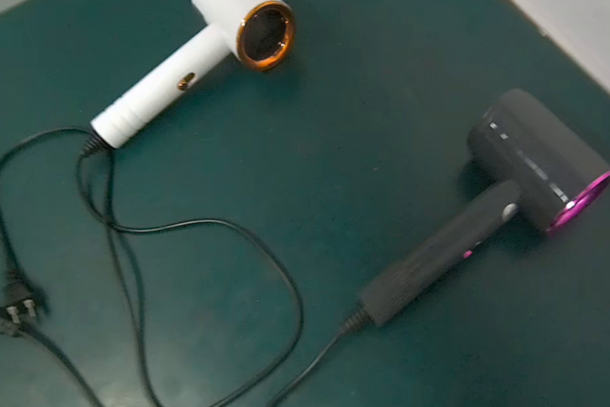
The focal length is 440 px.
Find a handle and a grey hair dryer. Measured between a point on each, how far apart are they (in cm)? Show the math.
Handle: at (386, 295), depth ≈ 37.8 cm
Grey hair dryer: at (551, 175), depth ≈ 37.9 cm
Offset across the image ≈ 17.1 cm
Depth offset = 37.9 − 37.8 = 0.1 cm
Distance = √(offset across the image² + depth offset²) = √(17.1² + 0.1²) = 17.1 cm
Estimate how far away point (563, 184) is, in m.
0.374
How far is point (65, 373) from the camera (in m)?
0.396
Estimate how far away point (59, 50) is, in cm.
56.3
